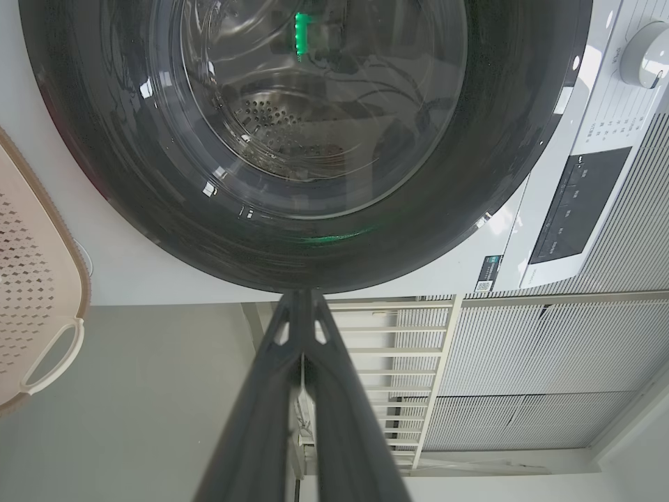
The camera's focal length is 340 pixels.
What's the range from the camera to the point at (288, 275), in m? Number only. 0.434
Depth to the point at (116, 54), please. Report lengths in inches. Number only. 12.3
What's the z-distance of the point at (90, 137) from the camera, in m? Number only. 0.332
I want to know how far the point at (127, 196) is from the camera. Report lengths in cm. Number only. 36.7
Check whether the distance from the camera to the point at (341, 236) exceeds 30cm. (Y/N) Y
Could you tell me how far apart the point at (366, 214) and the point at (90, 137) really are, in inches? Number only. 12.7
